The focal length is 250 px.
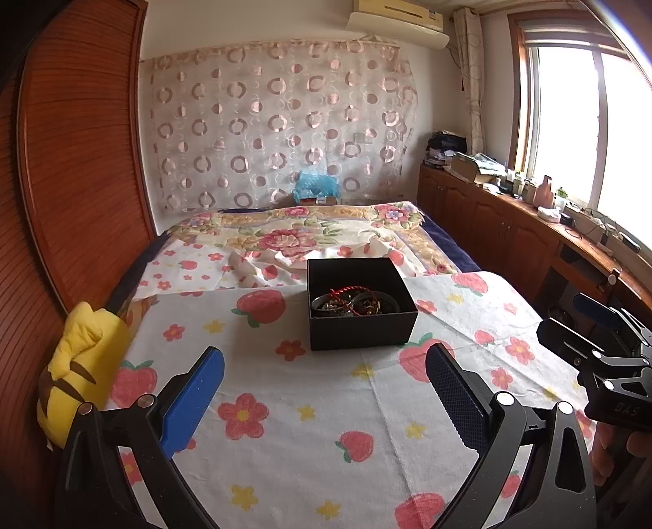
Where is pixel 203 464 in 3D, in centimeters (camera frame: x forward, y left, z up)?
(16.5, 11.4, -17.6)

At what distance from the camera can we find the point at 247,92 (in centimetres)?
146.4

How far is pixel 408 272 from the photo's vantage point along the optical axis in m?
0.786

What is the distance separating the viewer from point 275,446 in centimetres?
19.2

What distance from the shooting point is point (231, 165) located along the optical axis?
176.8cm

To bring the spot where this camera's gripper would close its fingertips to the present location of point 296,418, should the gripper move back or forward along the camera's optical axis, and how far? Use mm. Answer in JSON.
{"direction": "forward", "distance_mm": 88}

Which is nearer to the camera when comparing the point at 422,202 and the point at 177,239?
the point at 177,239

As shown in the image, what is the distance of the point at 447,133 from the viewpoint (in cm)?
169.6

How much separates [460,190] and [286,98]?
1495mm

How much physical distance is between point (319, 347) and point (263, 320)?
9.4cm

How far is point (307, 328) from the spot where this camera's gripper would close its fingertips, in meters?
0.200

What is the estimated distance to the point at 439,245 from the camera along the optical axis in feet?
3.684

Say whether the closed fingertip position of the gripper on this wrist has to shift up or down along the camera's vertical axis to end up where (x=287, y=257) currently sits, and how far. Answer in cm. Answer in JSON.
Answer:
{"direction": "up", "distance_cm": 11.3}

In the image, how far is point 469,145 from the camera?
163.9 cm

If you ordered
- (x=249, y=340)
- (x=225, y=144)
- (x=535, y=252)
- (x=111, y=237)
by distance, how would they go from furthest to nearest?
(x=225, y=144)
(x=535, y=252)
(x=111, y=237)
(x=249, y=340)

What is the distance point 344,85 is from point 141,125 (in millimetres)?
1706

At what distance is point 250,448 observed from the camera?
18.7 cm

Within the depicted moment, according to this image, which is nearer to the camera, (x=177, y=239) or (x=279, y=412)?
(x=279, y=412)

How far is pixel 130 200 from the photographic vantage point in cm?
83.5

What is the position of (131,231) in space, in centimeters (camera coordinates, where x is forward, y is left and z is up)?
(86.5, 87.0, 20.5)

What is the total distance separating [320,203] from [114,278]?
1494mm

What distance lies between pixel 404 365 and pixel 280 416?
154mm

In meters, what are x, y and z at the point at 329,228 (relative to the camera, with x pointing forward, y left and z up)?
(1.232, -0.021, 0.238)

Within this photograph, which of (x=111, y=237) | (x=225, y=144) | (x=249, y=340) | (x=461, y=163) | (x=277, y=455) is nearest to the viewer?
(x=277, y=455)

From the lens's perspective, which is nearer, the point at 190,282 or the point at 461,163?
the point at 190,282

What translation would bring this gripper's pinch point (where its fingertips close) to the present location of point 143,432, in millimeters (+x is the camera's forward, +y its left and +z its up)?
(-86, 50, -8)

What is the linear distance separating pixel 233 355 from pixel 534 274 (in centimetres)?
146.7
